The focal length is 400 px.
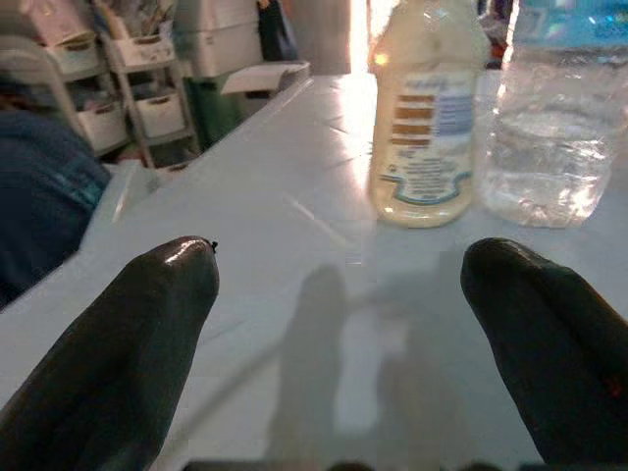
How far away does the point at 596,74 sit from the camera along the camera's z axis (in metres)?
0.182

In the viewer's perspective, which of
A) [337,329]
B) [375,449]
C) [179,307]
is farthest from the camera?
[337,329]

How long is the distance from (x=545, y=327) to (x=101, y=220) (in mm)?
530

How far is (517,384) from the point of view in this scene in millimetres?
81

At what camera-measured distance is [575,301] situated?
6.7cm

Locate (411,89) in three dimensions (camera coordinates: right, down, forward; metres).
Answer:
(0.047, -0.071, 0.194)

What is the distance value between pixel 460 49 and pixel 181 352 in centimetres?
18.1

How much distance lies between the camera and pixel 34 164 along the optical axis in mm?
484

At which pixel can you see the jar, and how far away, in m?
(426, 107), 0.197 m

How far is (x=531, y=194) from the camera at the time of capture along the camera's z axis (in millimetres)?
220

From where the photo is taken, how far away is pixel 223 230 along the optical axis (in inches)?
9.94

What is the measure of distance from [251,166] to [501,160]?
0.205 m

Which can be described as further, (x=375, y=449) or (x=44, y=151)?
(x=44, y=151)

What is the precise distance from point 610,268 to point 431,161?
0.338ft

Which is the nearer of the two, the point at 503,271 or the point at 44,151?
the point at 503,271

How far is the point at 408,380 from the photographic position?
14.6 cm

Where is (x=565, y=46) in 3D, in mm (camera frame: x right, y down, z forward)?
(114, -86, 180)

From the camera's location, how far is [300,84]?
2.168 ft
